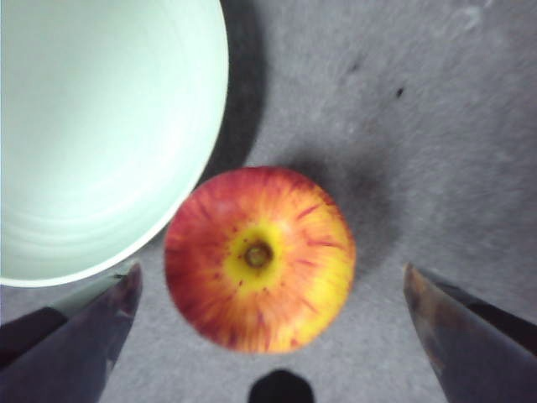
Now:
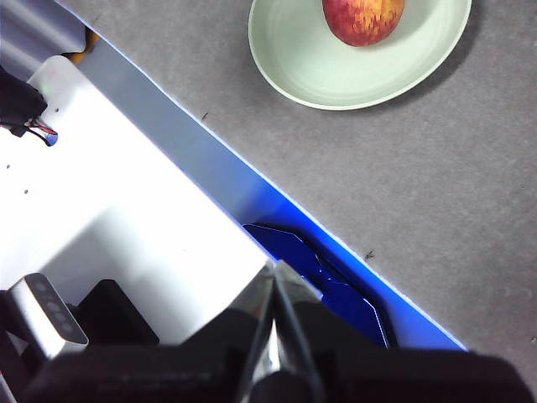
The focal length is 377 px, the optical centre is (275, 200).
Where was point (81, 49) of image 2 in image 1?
out of view
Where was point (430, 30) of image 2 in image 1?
[182, 109]
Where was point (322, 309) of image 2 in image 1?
on the gripper
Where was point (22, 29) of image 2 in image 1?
out of view
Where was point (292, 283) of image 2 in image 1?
on the gripper
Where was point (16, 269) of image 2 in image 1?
out of view
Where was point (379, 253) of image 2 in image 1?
out of view
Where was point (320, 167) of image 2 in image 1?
hidden
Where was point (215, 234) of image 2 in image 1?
out of view
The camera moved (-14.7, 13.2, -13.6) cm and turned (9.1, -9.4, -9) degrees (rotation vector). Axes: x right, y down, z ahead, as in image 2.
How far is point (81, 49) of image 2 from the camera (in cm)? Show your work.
Same point in image 1: out of view, so can't triangulate
Estimated depth ≈ 156.2 cm
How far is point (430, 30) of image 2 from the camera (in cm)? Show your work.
Same point in image 1: (182, 109)
Lens distortion: small
With the camera's turn undone = (182, 109) rotated by (-9.1, 9.4, 9) degrees = (257, 164)
Parallax in x = 257 - 430 = -173 px
Pixels from centre = 257 - 275 = -18 px
Depth = (focal length × move right - pixels from centre × move ahead) / parallax = (377 × (-14.7) - (-18) × (-13.6)) / (-173) = (-5541.9 - 244.8) / (-173) = -5786.7 / (-173) = 33.4 cm
